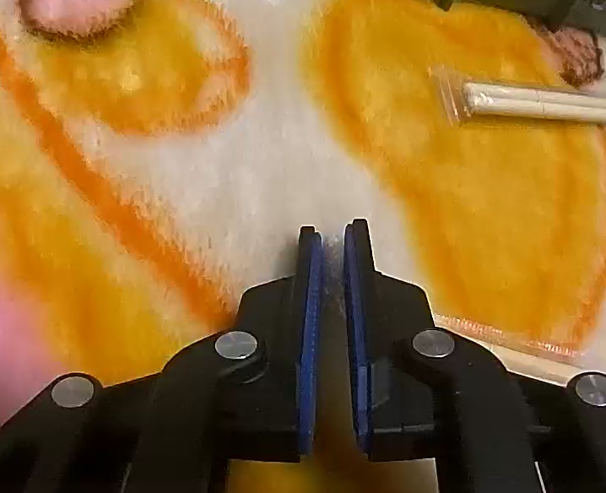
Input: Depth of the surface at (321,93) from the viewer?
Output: about 14.8 cm
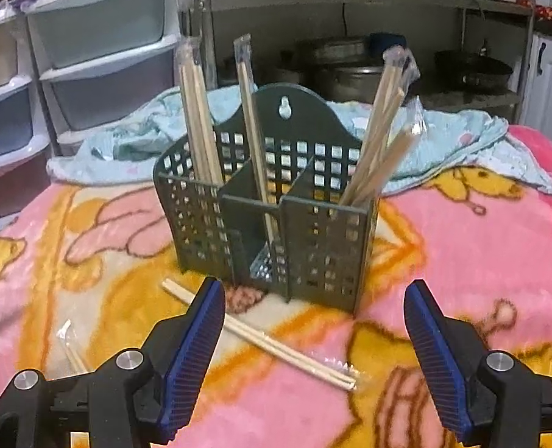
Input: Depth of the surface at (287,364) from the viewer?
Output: about 27.0 cm
